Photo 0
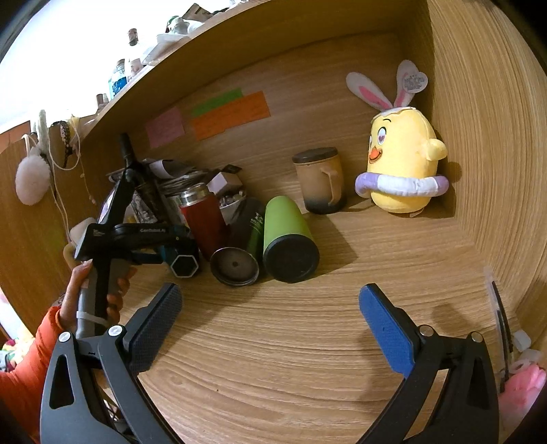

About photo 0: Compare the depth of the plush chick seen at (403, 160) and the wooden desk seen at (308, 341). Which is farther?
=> plush chick
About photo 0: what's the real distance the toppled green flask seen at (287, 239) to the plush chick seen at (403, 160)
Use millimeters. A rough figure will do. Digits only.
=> 202
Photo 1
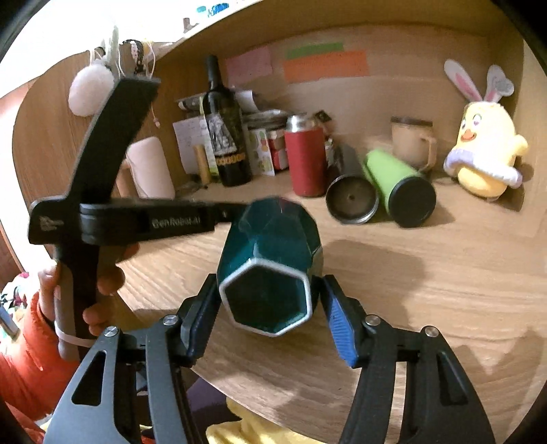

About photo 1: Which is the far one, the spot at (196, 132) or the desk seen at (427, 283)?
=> spot at (196, 132)
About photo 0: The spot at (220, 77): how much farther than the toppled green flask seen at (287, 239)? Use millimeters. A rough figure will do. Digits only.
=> 159
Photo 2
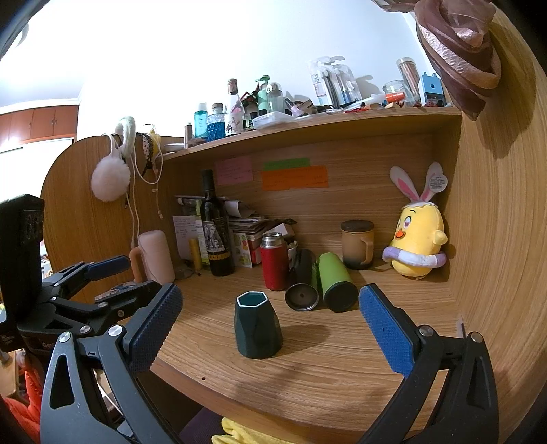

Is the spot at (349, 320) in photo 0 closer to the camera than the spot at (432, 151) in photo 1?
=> yep
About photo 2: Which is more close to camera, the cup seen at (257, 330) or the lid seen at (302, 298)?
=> cup
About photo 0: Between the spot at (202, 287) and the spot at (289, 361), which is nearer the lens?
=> spot at (289, 361)
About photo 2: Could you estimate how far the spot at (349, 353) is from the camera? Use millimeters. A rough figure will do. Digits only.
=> 255
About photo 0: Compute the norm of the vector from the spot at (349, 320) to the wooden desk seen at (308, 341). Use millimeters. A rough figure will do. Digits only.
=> 45
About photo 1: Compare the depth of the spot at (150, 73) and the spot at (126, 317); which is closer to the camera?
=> spot at (126, 317)
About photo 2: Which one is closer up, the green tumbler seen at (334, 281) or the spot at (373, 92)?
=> green tumbler seen at (334, 281)
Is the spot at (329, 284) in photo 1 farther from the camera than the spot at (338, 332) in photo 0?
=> nope
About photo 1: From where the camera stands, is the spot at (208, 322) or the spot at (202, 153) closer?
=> spot at (208, 322)
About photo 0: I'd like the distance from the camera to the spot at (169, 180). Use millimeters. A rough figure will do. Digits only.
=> 459
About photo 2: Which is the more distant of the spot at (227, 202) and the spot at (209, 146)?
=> spot at (227, 202)
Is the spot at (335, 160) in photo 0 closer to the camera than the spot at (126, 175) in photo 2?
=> yep
